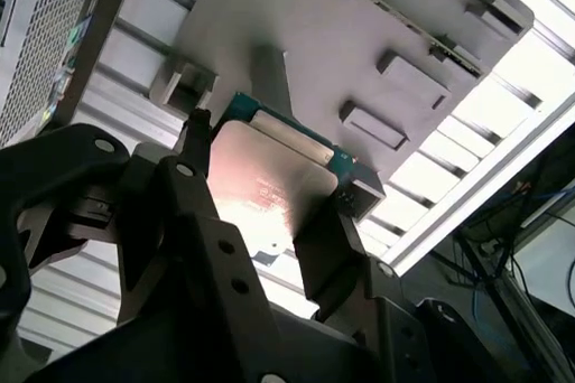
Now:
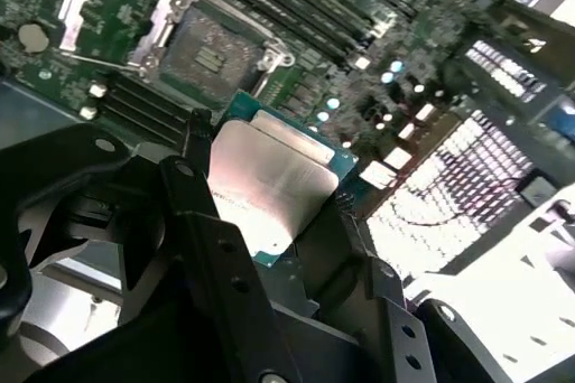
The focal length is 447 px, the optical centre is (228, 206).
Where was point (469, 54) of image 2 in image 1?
out of view
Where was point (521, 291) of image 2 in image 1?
hidden
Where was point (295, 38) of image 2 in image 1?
out of view
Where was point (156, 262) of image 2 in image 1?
on the gripper
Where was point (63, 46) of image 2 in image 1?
out of view
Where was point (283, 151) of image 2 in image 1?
moved
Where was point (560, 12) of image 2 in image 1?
out of view
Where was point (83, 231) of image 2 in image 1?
on the gripper
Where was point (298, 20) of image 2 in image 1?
out of view
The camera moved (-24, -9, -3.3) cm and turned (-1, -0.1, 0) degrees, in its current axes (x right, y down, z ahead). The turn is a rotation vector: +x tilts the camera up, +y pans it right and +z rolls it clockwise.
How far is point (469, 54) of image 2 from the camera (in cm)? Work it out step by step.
Same point in image 1: out of view, so can't triangulate
Depth by eye ~ 29.1 cm
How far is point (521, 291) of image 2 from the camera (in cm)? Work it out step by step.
Same point in image 1: hidden, so can't triangulate
Depth by eye ~ 46.8 cm
